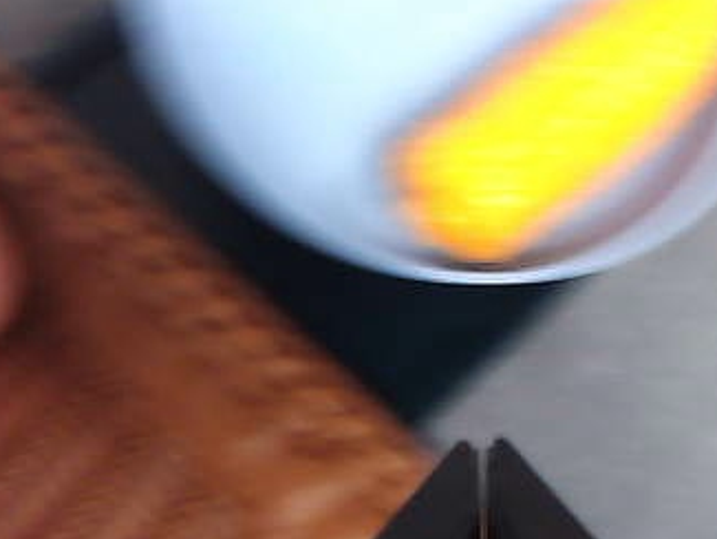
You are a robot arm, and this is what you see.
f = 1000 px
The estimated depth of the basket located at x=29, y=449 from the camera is 29.6 cm.
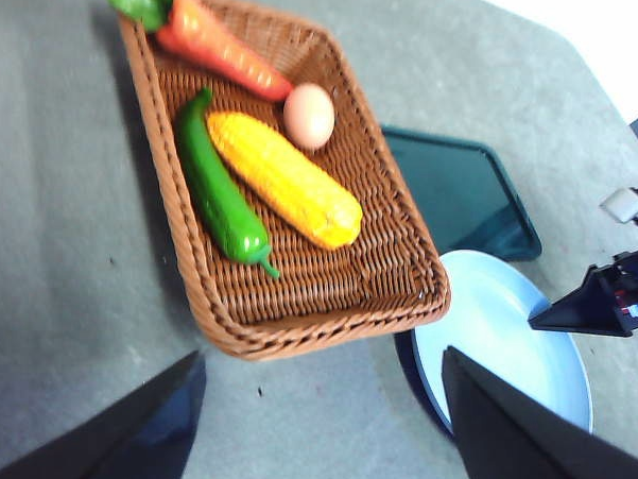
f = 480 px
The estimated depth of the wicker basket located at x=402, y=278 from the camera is 37.2 cm.
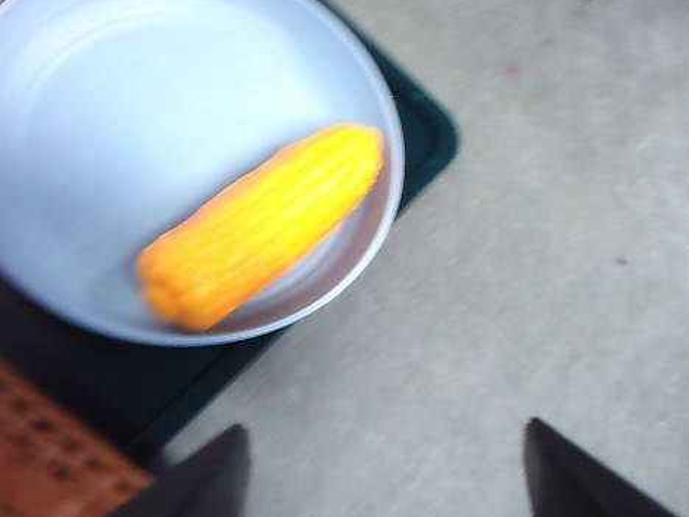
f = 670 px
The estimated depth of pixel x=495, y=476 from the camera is 32.2 cm.
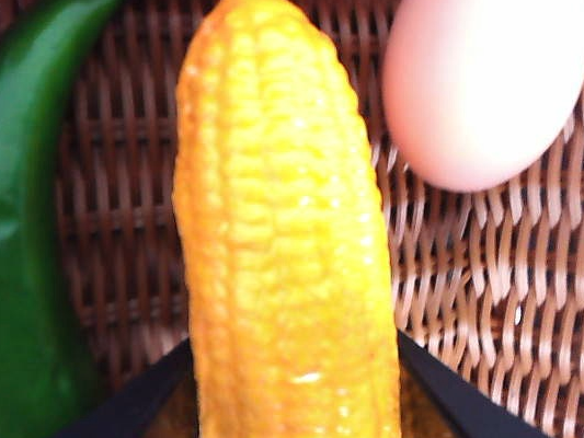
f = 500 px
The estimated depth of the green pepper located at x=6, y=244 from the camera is 9.7 cm.
